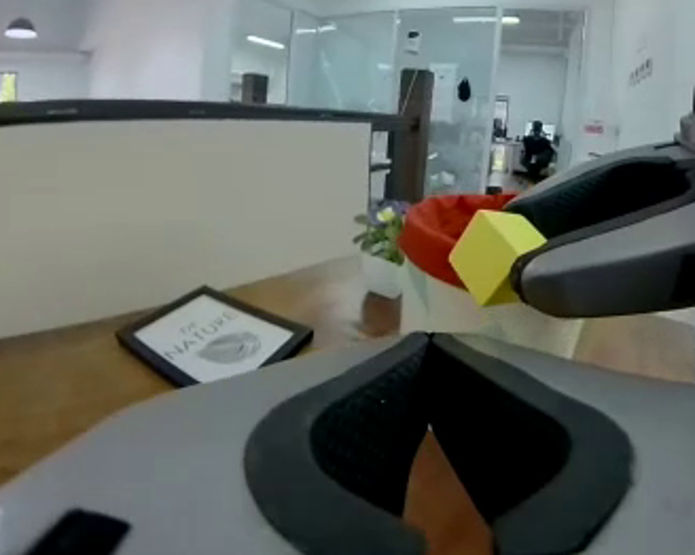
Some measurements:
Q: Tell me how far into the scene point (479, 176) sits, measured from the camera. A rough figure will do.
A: About 317cm
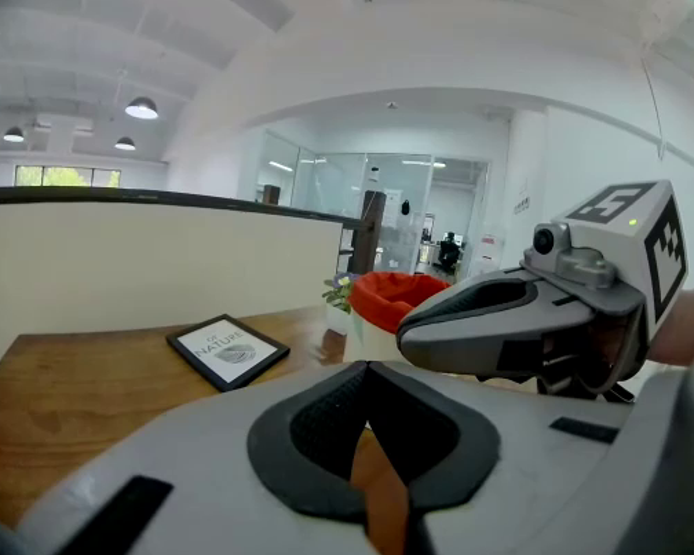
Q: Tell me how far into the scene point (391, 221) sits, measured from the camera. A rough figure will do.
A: About 346cm
